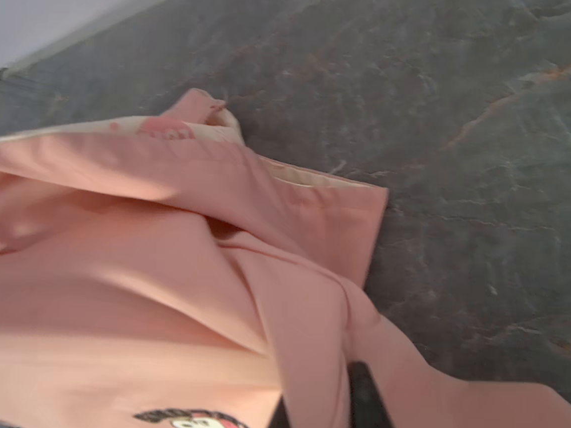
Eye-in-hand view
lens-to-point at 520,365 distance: 19 cm
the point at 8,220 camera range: 14 cm
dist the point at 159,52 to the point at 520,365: 43 cm
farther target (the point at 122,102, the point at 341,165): the point at 122,102
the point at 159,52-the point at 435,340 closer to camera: the point at 435,340
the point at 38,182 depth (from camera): 14 cm
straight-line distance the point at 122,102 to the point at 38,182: 32 cm
